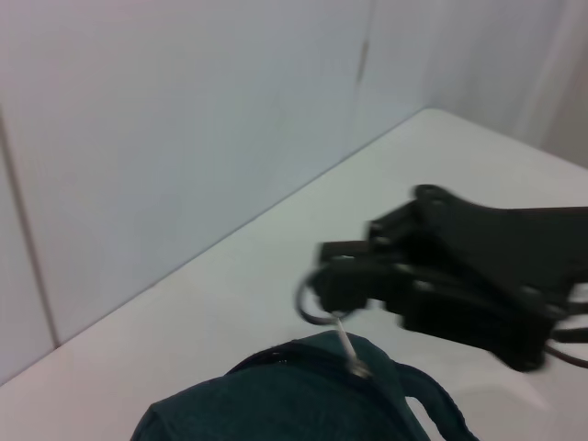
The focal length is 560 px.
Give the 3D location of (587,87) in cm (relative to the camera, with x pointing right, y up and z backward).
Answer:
(68.4, 31.0, -129.2)

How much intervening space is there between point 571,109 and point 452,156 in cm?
81.5

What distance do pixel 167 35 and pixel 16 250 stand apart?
16.8 cm

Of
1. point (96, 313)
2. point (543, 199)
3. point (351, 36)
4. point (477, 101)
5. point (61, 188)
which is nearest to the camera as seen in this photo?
point (61, 188)

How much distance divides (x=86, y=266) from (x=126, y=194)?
6.2 cm

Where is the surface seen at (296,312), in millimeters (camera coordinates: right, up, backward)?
(7, -76, -472)

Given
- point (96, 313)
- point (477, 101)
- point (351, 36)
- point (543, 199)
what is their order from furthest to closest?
point (477, 101)
point (543, 199)
point (351, 36)
point (96, 313)

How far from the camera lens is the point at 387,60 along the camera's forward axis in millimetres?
611

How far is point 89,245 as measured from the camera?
404 millimetres

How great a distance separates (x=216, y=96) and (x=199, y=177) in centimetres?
7.0

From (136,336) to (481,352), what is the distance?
10.90 inches

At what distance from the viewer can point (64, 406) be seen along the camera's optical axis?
390mm

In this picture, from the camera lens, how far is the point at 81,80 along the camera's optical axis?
1.089 ft

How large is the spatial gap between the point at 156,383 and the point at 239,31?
264 millimetres

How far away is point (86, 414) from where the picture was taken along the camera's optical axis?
1.269 feet

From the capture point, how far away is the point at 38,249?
1.217 feet

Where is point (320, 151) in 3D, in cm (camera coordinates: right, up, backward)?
(3.4, 7.7, -59.7)

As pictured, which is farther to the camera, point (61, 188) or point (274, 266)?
point (274, 266)

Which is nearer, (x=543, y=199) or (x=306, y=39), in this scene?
(x=306, y=39)

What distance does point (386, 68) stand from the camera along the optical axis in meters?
0.619

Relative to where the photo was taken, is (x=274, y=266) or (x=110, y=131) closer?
(x=110, y=131)

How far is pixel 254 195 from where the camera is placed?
538mm

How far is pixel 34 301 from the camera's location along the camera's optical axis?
1.278 feet
